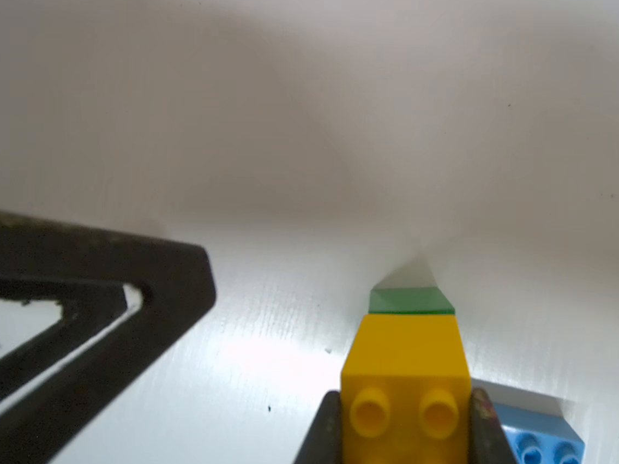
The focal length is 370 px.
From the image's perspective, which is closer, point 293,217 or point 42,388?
point 42,388

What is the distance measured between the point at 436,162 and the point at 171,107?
12.3 centimetres

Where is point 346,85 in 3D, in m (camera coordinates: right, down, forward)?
(0.018, -0.064, 0.169)

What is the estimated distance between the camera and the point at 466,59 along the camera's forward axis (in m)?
0.16

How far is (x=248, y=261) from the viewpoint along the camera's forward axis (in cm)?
17.9

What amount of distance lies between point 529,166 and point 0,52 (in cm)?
24.4

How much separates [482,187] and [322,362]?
0.346 feet

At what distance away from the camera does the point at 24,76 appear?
0.642 ft

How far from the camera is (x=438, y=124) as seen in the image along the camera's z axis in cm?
16.2

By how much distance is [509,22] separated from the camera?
15.4 cm

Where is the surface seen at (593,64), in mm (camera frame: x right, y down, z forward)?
(136, -76, 147)

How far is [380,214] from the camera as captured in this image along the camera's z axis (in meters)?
0.17

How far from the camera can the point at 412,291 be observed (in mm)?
158

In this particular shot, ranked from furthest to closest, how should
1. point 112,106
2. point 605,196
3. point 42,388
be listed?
1. point 112,106
2. point 605,196
3. point 42,388

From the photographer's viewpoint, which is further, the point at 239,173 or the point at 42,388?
the point at 239,173

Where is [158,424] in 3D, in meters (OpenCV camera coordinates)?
(-0.062, 0.078, 0.186)

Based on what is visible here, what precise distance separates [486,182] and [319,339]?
103 mm

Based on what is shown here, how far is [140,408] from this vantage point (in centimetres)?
18.8

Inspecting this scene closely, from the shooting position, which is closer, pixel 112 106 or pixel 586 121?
pixel 586 121

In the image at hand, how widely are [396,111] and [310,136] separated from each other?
1.64 inches

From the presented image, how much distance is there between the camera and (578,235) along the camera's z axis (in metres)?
0.15

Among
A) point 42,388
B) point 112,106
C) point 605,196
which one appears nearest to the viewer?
point 42,388

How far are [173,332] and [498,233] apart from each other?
0.13 metres
